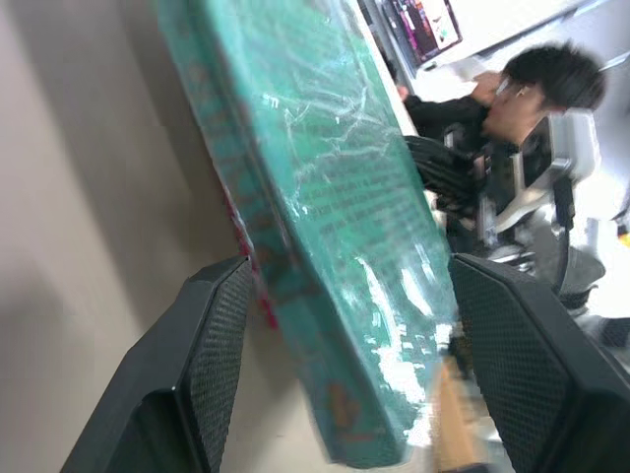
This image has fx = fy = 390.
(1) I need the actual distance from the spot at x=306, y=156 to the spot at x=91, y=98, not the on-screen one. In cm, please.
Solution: approx. 7.2 centimetres
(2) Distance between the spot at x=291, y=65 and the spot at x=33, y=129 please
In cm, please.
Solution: approx. 8.1 centimetres
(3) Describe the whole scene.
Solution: A green, box-like or book-like object with a shiny clear plastic covering is in front of the camera, between the two dark fingers of a gripper. A plain greyish surface fills the left side. In the blurry background on the right, a dark-haired person in dark clothes is near a screen and some equipment.
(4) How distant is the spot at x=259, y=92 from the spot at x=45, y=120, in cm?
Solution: approx. 6.1 centimetres
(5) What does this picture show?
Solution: It shows a shiny green object between a gripper's dark fingers, with a dark-haired person blurred in the background.
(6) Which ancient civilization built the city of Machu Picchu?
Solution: The Inca
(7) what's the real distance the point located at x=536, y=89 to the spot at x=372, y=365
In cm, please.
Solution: approx. 103.3 centimetres
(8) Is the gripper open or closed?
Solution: The gripper is open, with its two fingers apart.
